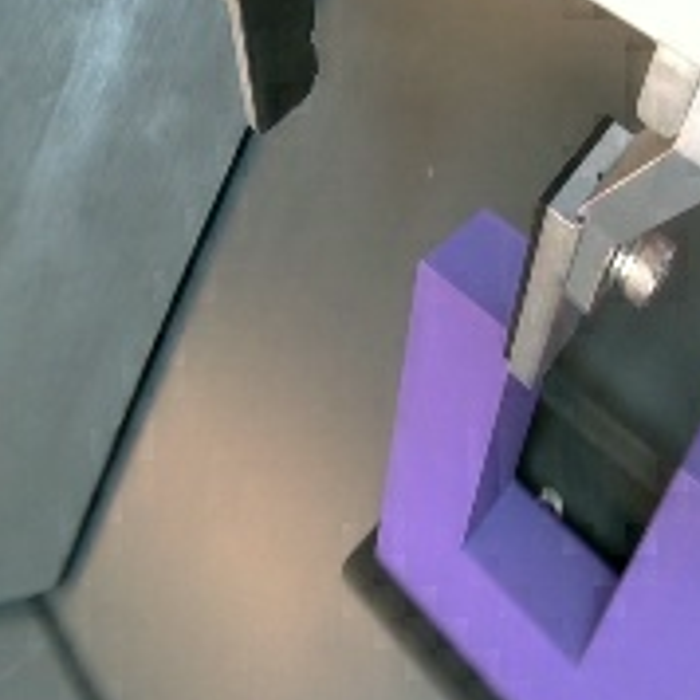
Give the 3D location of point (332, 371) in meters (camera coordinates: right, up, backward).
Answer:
(-0.008, -0.007, -0.277)

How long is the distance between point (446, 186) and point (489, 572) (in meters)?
0.13

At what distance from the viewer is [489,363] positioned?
0.15m

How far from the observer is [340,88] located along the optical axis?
28.9 centimetres

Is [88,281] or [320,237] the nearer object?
[320,237]

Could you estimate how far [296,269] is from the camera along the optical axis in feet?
0.95

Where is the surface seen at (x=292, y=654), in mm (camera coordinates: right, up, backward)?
(-25, -101, -273)

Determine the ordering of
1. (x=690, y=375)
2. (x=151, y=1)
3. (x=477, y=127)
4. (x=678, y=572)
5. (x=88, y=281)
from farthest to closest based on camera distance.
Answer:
1. (x=88, y=281)
2. (x=151, y=1)
3. (x=477, y=127)
4. (x=690, y=375)
5. (x=678, y=572)

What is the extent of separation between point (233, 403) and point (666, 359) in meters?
0.19

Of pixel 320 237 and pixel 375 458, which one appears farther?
pixel 320 237

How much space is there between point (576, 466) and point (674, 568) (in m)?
0.08

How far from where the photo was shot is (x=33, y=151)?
292 millimetres

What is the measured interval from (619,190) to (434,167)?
169 millimetres

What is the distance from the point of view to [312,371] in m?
0.28

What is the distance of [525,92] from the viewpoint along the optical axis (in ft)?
0.81

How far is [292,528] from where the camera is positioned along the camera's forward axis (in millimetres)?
279

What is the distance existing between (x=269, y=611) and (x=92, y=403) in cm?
12.5

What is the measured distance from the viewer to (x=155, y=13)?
287 mm

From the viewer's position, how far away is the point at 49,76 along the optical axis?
0.940 feet

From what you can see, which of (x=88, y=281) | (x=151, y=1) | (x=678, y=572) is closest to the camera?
(x=678, y=572)

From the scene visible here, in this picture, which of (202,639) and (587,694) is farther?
(202,639)

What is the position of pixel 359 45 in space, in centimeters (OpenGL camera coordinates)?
(0.5, 10.8, -28.6)

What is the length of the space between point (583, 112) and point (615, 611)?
0.479 feet
